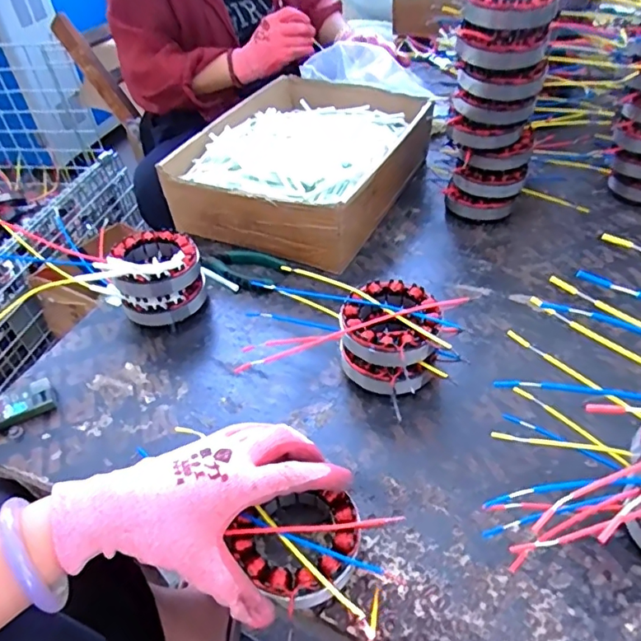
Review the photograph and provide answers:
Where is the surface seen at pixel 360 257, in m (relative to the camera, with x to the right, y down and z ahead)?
(0.046, -0.072, 0.602)

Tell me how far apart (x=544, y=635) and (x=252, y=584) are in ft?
0.59

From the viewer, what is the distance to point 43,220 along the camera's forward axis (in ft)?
3.90

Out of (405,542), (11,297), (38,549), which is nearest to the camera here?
(38,549)

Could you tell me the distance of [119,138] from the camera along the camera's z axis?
197.9 cm

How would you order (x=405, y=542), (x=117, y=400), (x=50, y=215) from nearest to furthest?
(x=405, y=542) < (x=117, y=400) < (x=50, y=215)

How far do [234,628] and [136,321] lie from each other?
40.7 cm

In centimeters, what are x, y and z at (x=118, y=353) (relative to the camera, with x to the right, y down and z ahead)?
(-20.3, 3.3, 52.6)

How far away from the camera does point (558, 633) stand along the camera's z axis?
0.32m

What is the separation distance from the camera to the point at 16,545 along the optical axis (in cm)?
28.9

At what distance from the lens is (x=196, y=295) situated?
535 millimetres

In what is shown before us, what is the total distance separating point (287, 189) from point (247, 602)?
15.91 inches

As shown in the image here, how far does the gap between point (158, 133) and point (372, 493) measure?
3.012 ft

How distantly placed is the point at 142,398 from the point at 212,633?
338mm

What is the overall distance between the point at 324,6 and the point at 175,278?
2.695 ft

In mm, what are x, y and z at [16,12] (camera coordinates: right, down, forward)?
(-861, -870, 1480)

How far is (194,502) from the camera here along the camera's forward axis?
31.4cm

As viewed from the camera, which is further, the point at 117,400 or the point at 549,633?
the point at 117,400

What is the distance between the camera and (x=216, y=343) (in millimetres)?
523

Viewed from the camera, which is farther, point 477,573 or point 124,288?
point 124,288

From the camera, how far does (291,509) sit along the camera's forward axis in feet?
1.25

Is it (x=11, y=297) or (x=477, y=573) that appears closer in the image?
(x=477, y=573)

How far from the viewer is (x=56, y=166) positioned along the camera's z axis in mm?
1396
